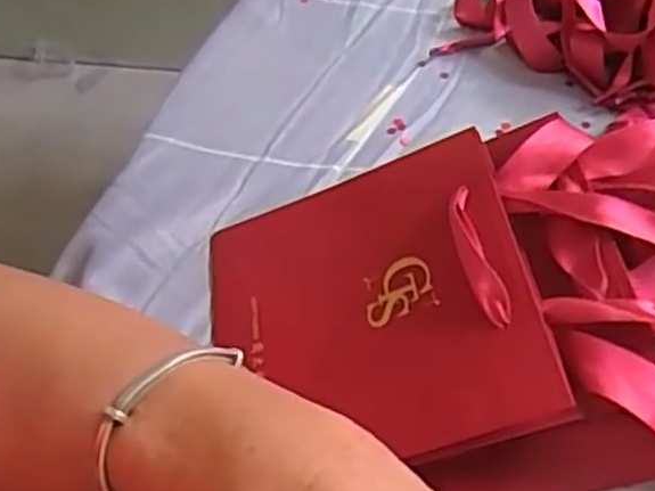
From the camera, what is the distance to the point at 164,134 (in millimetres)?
452

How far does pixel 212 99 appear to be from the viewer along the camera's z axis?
1.565 feet

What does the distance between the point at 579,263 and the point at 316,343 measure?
0.11 metres

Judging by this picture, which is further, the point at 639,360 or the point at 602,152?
the point at 602,152

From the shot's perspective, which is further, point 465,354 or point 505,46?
point 505,46

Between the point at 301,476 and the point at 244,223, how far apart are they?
192mm

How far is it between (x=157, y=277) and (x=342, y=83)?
7.14 inches

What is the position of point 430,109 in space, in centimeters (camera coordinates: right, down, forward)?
(6.1, -8.0, 48.1)

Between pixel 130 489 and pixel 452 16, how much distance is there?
398 millimetres

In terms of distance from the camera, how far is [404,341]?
1.060 ft

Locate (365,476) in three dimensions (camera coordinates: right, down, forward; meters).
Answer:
(0.010, 0.063, 0.230)

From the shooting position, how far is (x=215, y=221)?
1.351ft

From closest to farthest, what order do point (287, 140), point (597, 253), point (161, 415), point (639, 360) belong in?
1. point (161, 415)
2. point (639, 360)
3. point (597, 253)
4. point (287, 140)

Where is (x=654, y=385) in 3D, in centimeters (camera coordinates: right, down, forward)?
(11.0, 4.7, 28.6)

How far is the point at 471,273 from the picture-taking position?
31.3cm

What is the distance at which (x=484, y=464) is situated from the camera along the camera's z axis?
0.31m

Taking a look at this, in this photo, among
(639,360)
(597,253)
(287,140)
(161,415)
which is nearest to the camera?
(161,415)

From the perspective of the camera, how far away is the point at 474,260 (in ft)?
1.03

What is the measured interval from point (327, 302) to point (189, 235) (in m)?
0.09

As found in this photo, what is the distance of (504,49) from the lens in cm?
52.5

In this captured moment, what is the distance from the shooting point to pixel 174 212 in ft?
1.36

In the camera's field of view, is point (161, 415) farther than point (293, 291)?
No

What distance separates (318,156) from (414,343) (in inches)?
6.33
